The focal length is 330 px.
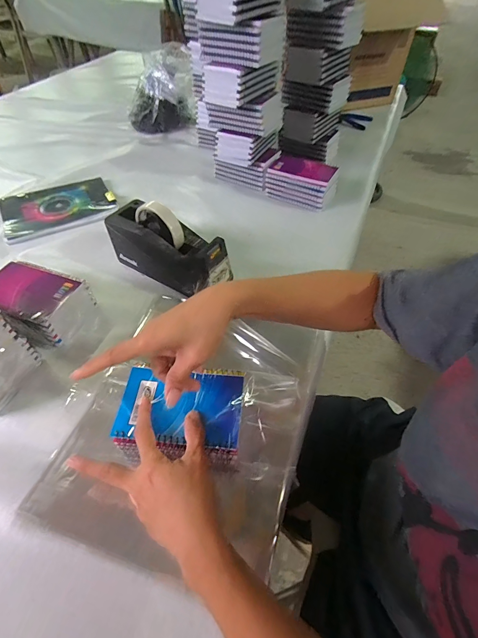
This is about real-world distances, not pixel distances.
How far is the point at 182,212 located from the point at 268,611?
2.136 ft

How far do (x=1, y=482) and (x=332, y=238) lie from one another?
662 millimetres

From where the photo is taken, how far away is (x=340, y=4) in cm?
59.0

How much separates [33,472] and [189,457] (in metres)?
0.196

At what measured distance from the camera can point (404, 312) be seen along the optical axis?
1.071 feet

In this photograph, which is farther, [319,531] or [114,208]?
[114,208]

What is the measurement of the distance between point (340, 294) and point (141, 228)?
32.0cm

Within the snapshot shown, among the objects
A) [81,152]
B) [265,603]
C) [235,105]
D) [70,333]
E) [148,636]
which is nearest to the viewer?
[265,603]

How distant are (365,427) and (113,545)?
37.6 cm

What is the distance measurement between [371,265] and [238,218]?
119.9cm

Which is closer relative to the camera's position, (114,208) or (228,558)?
(228,558)

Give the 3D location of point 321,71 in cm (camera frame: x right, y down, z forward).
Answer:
(16.5, -49.6, 65.6)

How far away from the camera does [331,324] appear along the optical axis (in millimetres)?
375

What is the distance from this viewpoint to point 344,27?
614 millimetres

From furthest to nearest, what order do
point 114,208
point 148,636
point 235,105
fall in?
point 114,208
point 235,105
point 148,636

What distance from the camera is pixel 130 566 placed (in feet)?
1.007

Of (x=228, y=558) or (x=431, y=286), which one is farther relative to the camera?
(x=431, y=286)

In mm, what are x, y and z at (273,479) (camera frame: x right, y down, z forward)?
(38, 176, 361)

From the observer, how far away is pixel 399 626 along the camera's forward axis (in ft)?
1.167

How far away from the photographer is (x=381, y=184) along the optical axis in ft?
7.408

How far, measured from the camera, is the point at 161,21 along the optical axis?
6.653 feet

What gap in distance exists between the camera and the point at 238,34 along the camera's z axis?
0.537 meters

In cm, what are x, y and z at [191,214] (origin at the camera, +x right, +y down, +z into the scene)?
(-10.0, -22.0, 69.0)
